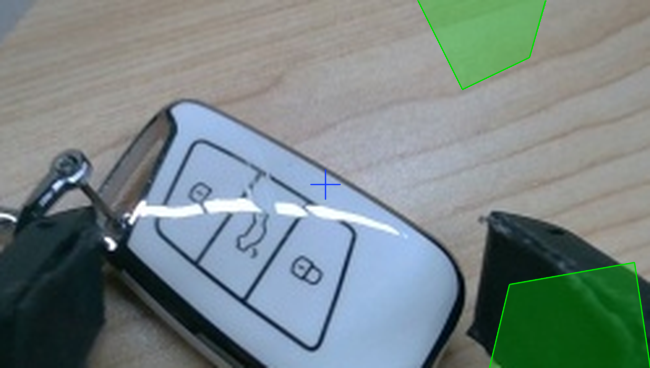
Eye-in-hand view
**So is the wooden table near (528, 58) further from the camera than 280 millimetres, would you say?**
no

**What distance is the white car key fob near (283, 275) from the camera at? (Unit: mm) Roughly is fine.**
about 96 millimetres

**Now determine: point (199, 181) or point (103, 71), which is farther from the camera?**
point (103, 71)

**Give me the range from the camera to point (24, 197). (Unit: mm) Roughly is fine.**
about 105 millimetres

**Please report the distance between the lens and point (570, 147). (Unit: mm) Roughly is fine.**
about 143 millimetres

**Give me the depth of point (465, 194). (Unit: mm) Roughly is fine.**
about 130 millimetres

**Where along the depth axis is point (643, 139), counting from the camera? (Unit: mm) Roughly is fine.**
about 150 millimetres

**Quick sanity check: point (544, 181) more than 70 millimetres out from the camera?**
yes

